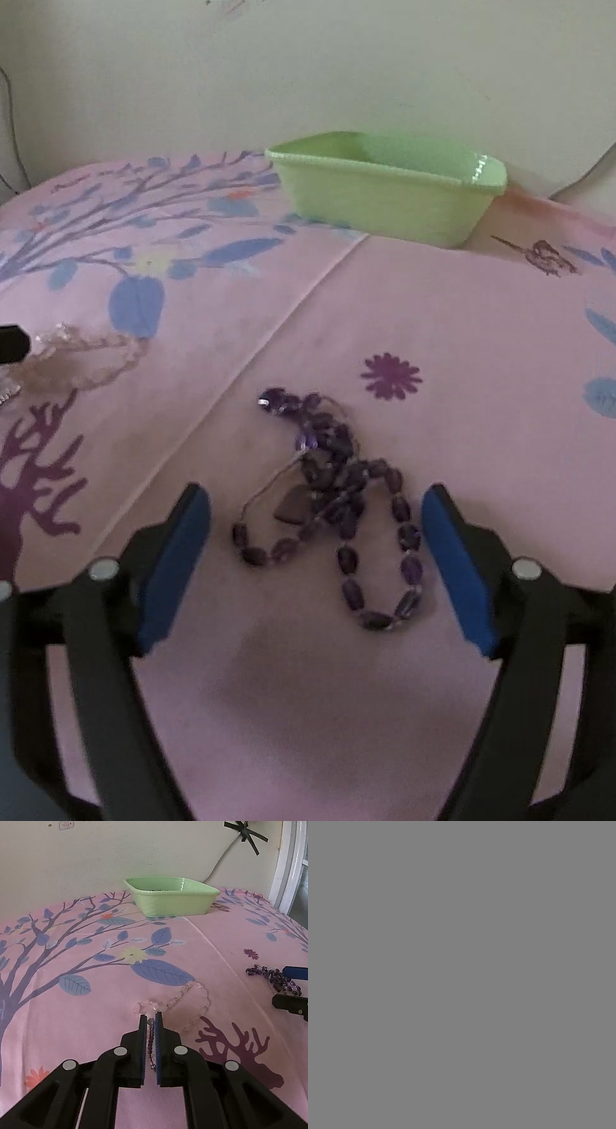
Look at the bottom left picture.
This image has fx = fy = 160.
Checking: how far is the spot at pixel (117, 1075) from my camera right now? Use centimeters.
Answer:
That's 6.4cm.
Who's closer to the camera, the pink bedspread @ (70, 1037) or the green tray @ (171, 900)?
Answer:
The pink bedspread is closest.
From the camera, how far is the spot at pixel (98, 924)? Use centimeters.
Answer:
Maybe 26.4cm.
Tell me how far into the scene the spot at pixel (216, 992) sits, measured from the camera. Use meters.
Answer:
Roughly 0.165m from the viewpoint.
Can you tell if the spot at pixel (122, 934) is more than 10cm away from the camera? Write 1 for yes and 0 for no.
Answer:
1
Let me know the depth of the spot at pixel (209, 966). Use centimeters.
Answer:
It's roughly 19.3cm from the lens.
